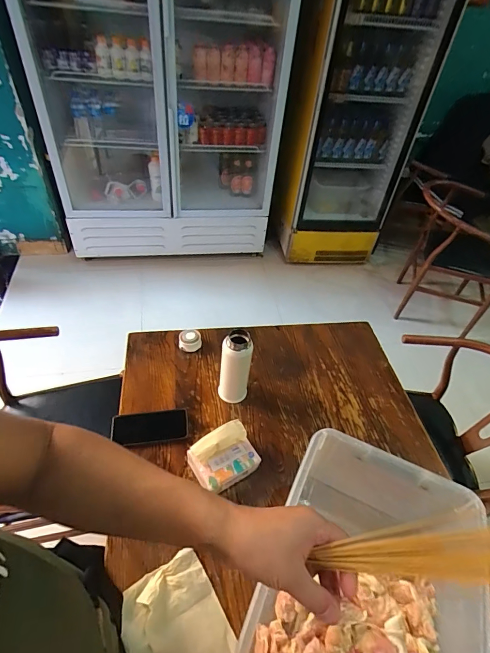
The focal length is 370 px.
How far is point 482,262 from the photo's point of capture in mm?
1926

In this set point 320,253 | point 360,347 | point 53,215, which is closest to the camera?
point 360,347

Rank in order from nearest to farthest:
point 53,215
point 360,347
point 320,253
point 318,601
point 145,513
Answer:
point 318,601
point 145,513
point 360,347
point 53,215
point 320,253

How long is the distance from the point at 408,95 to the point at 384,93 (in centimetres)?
14.1

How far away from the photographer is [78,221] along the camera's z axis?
2005mm

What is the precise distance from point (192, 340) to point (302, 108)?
1.661m

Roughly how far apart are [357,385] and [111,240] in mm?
1691

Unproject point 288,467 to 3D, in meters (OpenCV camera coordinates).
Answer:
(0.093, 0.298, 0.778)

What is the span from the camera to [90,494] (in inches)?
15.07

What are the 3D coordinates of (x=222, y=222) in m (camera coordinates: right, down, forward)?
(-0.135, -0.609, 2.160)

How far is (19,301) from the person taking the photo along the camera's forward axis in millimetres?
2043

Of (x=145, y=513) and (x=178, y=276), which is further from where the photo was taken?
(x=178, y=276)

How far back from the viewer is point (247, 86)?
1.812 metres

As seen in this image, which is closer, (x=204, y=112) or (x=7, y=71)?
(x=7, y=71)

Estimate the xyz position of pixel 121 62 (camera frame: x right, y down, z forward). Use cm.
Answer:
(-55.3, -118.5, 165.1)

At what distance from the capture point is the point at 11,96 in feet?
5.462

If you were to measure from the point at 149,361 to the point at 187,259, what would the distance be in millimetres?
1432

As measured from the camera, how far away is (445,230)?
2332 mm

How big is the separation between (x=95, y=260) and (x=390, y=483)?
6.672ft

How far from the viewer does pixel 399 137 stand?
2.203 m

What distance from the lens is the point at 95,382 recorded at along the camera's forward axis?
119.9 centimetres

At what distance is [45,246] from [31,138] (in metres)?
0.630

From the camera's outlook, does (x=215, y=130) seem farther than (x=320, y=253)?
No
